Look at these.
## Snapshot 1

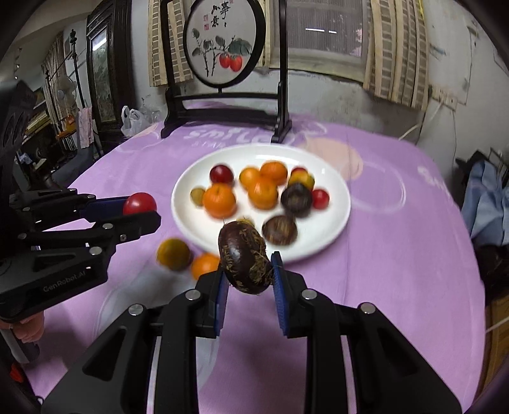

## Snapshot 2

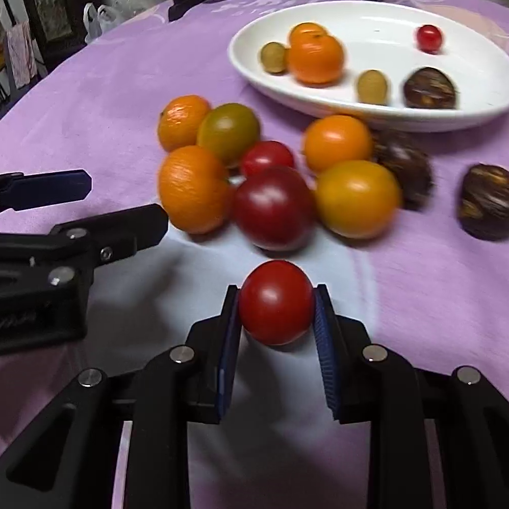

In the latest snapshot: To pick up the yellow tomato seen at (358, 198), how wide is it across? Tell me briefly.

Just about 3.8 centimeters.

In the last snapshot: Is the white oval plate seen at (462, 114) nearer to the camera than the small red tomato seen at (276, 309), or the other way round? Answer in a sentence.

The small red tomato is in front.

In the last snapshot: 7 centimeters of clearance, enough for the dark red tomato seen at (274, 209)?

Yes

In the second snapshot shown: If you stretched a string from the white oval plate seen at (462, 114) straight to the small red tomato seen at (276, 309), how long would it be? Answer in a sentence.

They're about 14.4 centimeters apart.

